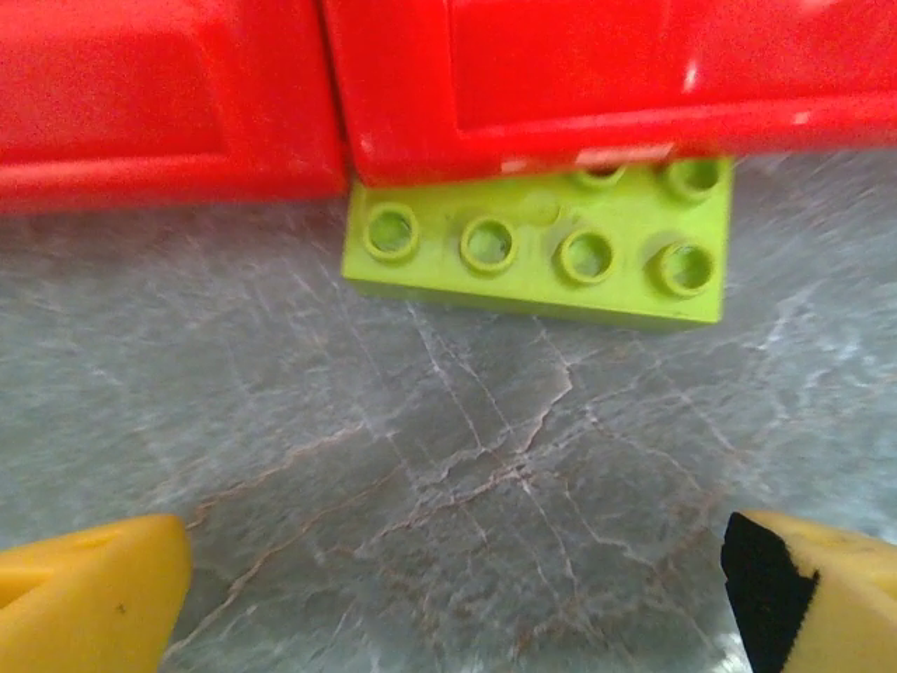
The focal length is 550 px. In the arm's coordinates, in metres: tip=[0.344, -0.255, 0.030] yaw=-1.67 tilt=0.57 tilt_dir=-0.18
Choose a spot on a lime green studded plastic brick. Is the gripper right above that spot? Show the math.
Lime green studded plastic brick: pixel (618, 246)
Going straight down, the gripper lands at: (445, 525)
Error right in the picture ≈ 0.028 m
Error up in the picture ≈ 0.049 m
Picture right, in the arm's axes = (cos(yaw), sin(yaw)) = (cos(-1.67), sin(-1.67)) = (-0.099, -0.995)
Picture up, in the arm's axes = (-sin(yaw), cos(yaw)) = (0.995, -0.099)
Move = error right × picture right + error up × picture up = 0.028 × (-0.099, -0.995) + 0.049 × (0.995, -0.099) = (0.046, -0.033) m
New position = tip + move = (0.344, -0.255) + (0.046, -0.033) = (0.390, -0.288) m
Distance to move = √(0.046² + (-0.033)²) = 0.057 m
Lined up (within 0.02 m)? 0.057 ≥ 0.02, so no
